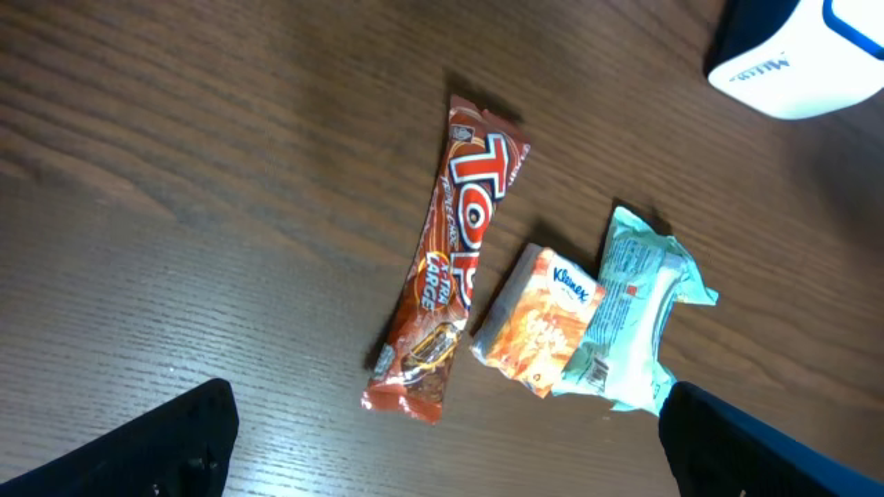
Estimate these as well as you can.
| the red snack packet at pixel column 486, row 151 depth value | 22.6 cm. |
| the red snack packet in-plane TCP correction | Right by 2.1 cm, up by 1.7 cm. |
